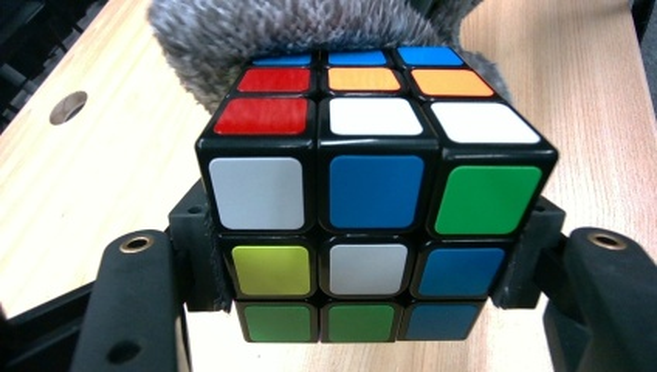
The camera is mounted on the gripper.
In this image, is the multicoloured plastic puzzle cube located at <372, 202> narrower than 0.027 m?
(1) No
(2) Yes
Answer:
1
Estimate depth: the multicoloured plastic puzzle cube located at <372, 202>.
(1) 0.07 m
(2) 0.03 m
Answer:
1
